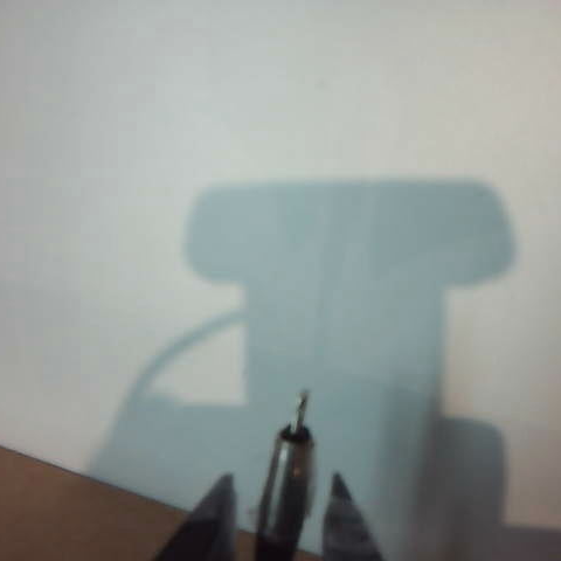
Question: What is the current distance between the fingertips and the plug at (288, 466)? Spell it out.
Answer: seven millimetres

